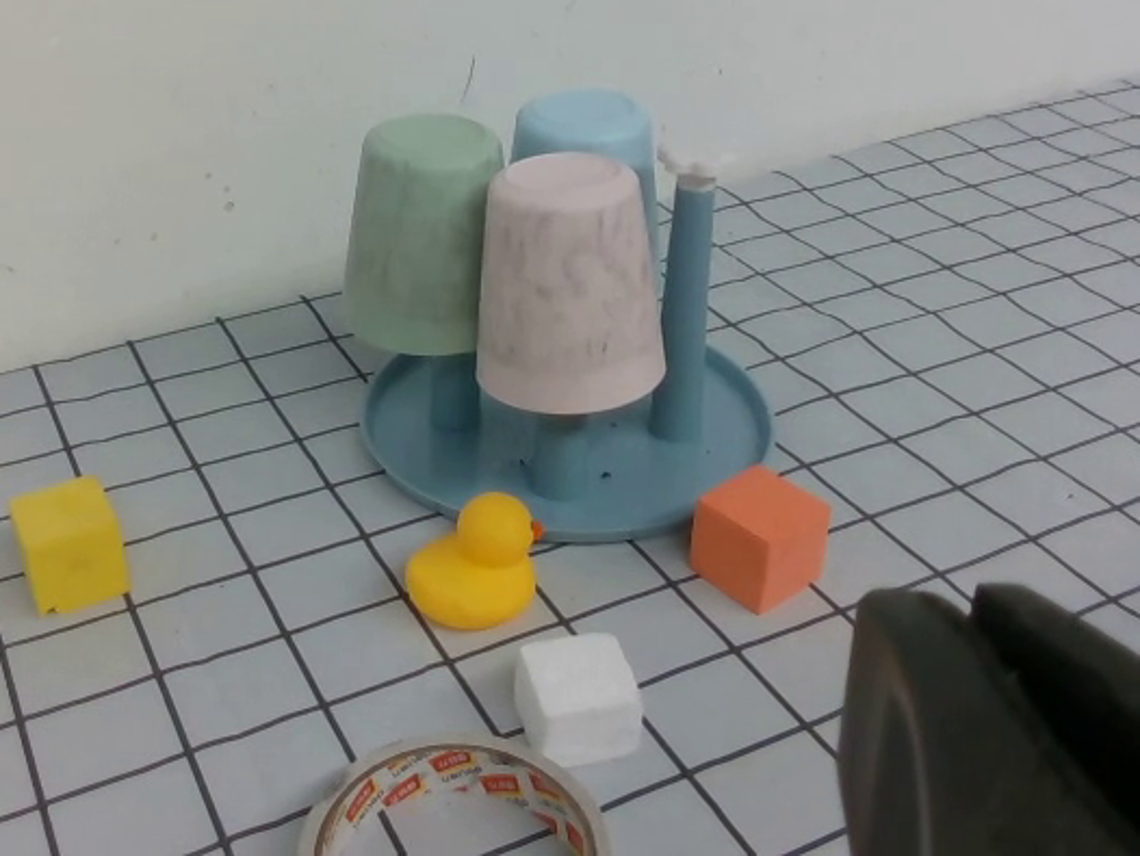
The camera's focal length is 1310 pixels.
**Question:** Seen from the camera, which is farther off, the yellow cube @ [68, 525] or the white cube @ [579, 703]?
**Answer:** yellow cube

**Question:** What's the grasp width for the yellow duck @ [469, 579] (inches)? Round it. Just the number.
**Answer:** 2

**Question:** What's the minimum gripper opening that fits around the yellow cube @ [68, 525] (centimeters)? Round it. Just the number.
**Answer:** 4

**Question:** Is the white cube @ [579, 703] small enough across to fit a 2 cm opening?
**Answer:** No

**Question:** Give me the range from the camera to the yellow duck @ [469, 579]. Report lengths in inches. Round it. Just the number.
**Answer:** 19

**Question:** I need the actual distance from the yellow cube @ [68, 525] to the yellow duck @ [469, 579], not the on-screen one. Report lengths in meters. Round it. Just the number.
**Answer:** 0.15

